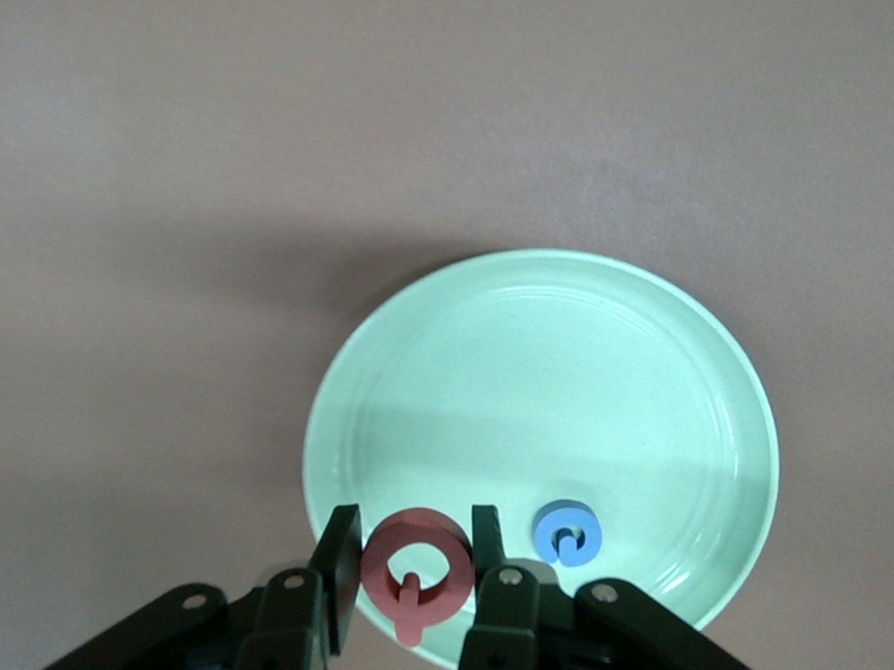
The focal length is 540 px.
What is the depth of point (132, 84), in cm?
22.9
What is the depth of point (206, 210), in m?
0.238
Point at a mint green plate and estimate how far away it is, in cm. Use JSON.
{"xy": [523, 380], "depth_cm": 23.9}
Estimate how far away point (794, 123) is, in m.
0.216
